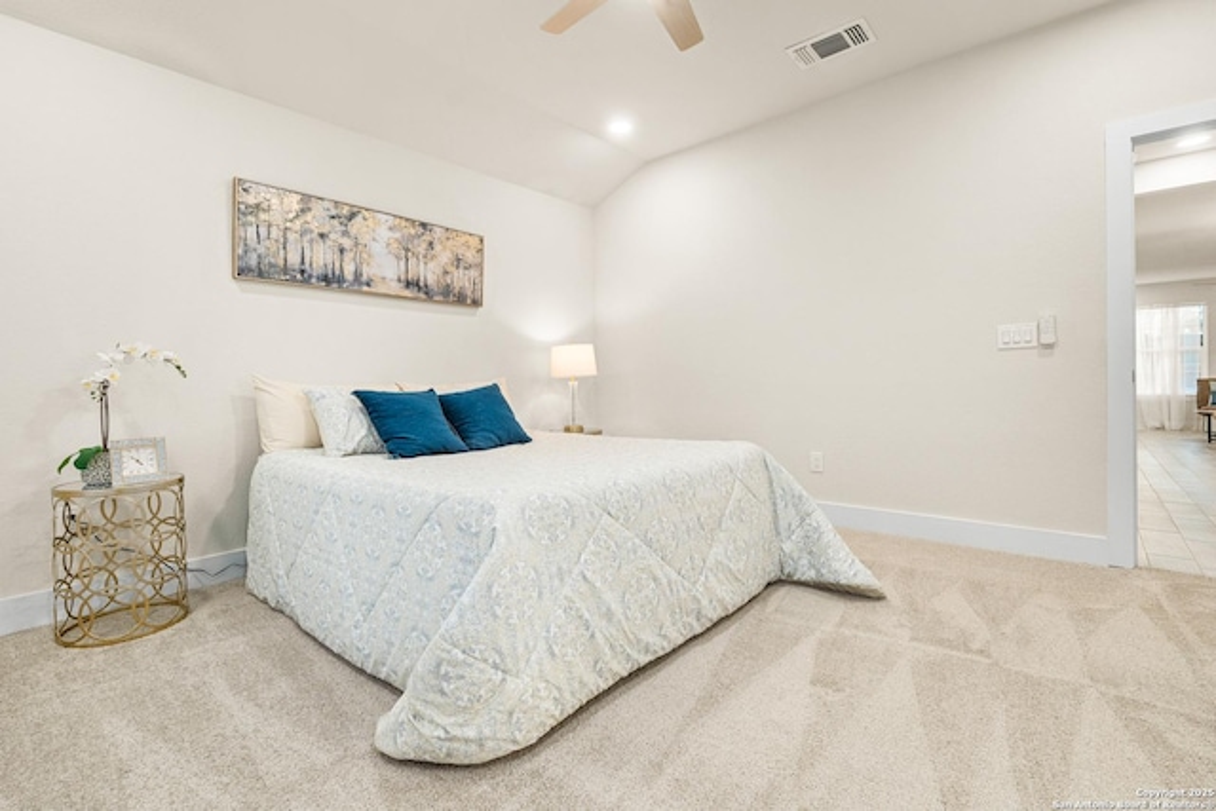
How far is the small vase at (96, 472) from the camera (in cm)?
207.8
